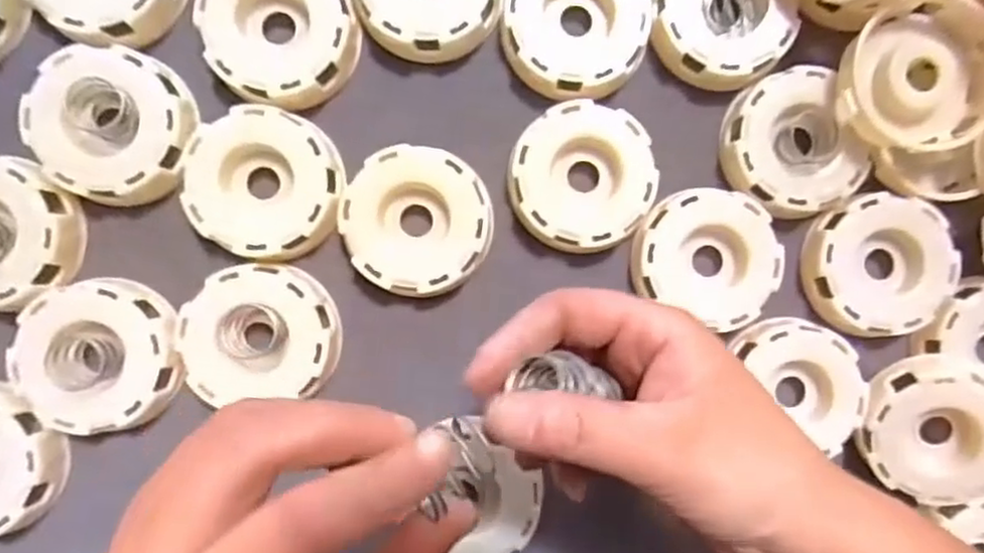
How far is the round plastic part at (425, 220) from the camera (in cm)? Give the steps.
Edge pixels: (337, 220), (494, 220)
True size ≈ 7.1 cm
Size in pixels = 494 − 337 = 157 px
Focal length ≈ 710 px
Distance from the camera = focal length × true size ÷ size in pixels = 710 × 7.1 ÷ 157 = 32.1 cm
